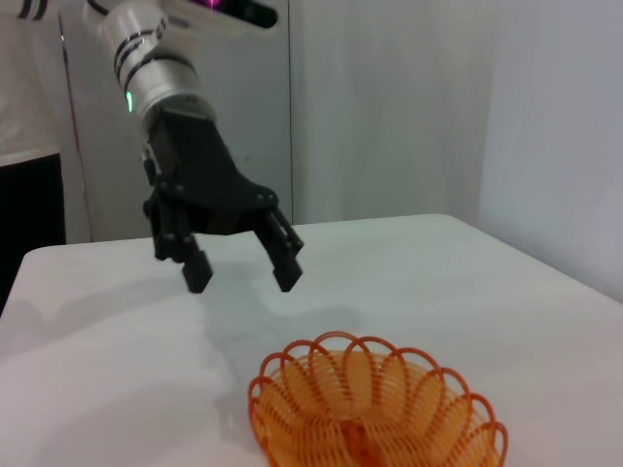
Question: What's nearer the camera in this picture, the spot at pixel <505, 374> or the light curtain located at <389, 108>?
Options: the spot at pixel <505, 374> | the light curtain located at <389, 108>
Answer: the spot at pixel <505, 374>

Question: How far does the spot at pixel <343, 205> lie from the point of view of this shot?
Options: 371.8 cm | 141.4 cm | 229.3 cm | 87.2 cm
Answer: 141.4 cm

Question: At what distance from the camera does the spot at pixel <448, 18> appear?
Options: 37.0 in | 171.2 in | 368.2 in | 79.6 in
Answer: 37.0 in

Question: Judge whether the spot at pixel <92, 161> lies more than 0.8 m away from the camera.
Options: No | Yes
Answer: Yes

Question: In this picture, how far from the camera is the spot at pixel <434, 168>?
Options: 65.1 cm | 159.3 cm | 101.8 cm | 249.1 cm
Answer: 101.8 cm

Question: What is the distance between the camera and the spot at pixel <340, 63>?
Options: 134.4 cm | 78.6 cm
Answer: 134.4 cm

